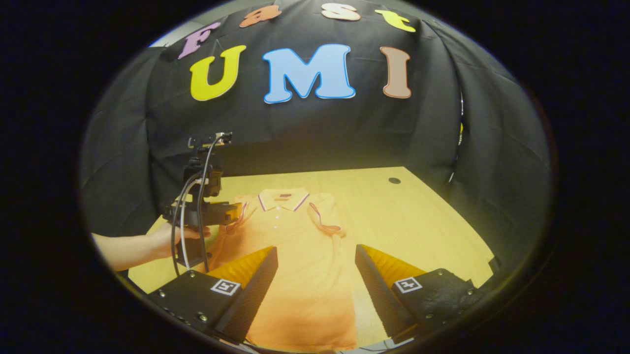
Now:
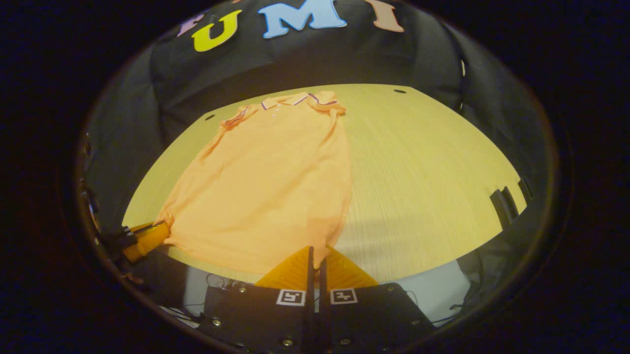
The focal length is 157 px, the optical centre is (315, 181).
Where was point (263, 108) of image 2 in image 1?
[261, 208]
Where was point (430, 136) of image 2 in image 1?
[418, 253]
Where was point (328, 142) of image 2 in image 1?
[332, 277]
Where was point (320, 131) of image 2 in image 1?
[325, 261]
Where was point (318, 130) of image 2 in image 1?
[323, 259]
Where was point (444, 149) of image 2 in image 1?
[427, 265]
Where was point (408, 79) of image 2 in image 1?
[404, 159]
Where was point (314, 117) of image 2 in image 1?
[316, 237]
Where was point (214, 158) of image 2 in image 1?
hidden
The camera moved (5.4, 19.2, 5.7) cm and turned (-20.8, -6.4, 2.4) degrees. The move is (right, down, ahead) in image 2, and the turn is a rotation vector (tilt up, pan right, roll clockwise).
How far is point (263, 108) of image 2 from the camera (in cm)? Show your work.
Same point in image 1: (261, 208)
Lens distortion: too large to triangulate
Depth by eye ≈ 44.5 cm
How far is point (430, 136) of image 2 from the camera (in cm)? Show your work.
Same point in image 1: (418, 253)
Lens distortion: too large to triangulate
Depth by eye ≈ 25.7 cm
